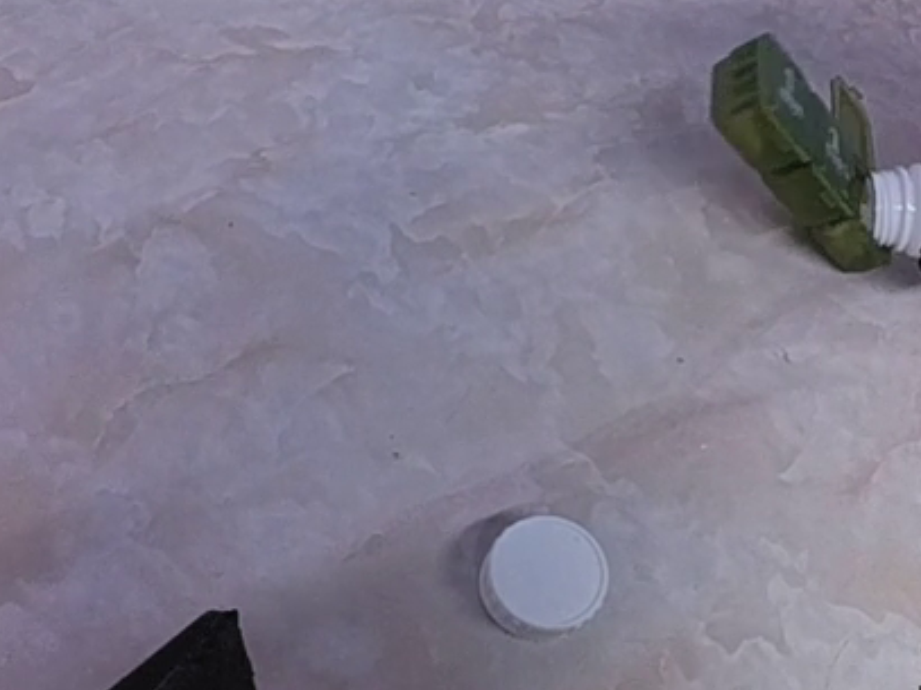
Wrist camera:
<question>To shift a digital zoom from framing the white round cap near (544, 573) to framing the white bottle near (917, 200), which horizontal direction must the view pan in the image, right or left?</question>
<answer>Right.</answer>
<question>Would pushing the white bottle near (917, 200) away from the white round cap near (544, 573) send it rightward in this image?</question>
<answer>Yes.</answer>
